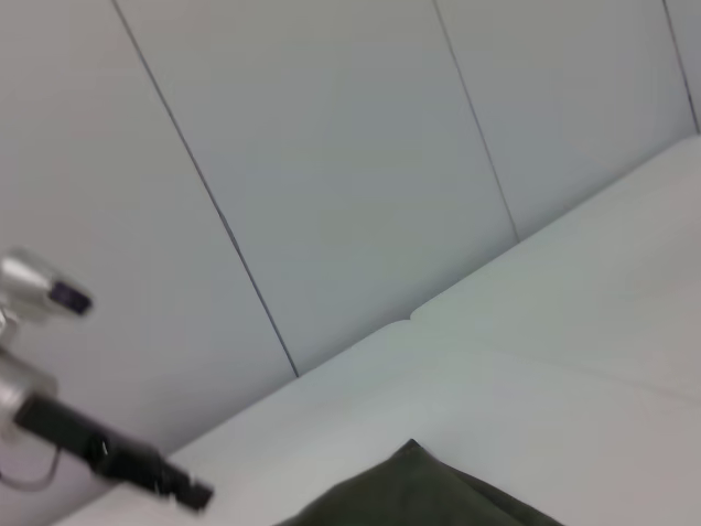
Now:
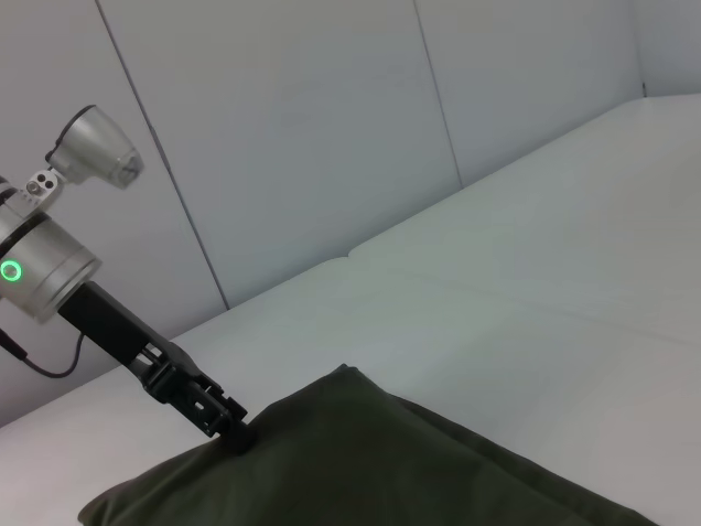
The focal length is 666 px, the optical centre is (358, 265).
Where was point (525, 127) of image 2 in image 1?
[577, 176]
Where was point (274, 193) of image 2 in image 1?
[335, 262]
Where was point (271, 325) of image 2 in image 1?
[339, 395]
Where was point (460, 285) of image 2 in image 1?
[520, 351]
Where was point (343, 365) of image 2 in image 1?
[410, 440]
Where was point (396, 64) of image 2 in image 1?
[444, 129]
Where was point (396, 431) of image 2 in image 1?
[465, 515]
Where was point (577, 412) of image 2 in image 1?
[642, 496]
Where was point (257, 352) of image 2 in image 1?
[327, 424]
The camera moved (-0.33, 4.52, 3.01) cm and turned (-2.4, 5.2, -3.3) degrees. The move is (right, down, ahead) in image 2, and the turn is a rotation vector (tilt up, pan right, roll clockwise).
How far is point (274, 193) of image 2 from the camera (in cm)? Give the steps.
Match in image 1: (335, 262)
Lens distortion: small
With the camera's turn undone = (335, 262) rotated by (2.4, -5.2, 3.3) degrees = (275, 231)
Disparity in y = 231 - 193 = 38 px
Pixels from centre = 231 - 265 = -34 px
Depth = (focal length * move down - pixels from centre * move ahead) / disparity = (666 * 4.52 - (-34) * 3.01) / 38 = (3010.32 - (-102.34)) / 38 = 3112.66 / 38 = 81.9 cm
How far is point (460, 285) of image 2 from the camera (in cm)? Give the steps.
Match in image 1: (520, 351)
Lens distortion: small
With the camera's turn undone = (520, 351) rotated by (2.4, -5.2, 3.3) degrees = (452, 329)
Disparity in y = 329 - 285 = 44 px
Pixels from centre = 329 - 265 = 64 px
Depth = (focal length * move down - pixels from centre * move ahead) / disparity = (666 * 4.52 - 64 * 3.01) / 44 = (3010.32 - 192.64) / 44 = 2817.68 / 44 = 64.0 cm
